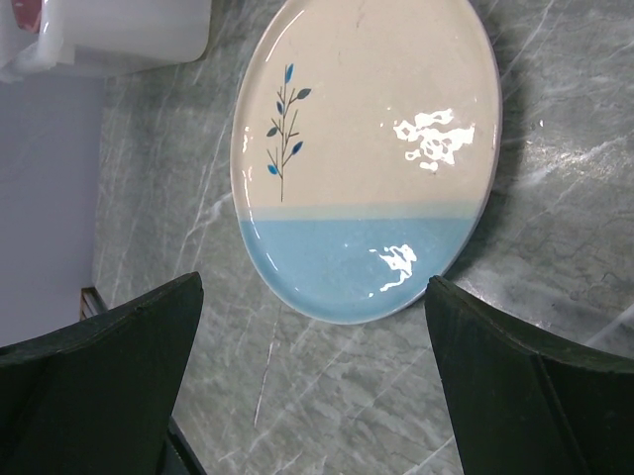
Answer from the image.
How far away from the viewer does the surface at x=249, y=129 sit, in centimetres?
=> 29.9 cm
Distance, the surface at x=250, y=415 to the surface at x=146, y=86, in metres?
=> 0.395 m
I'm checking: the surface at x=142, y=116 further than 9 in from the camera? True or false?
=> True
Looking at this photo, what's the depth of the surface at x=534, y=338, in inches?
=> 3.3 in
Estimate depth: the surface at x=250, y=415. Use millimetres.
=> 327 mm
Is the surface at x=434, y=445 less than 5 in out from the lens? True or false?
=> False
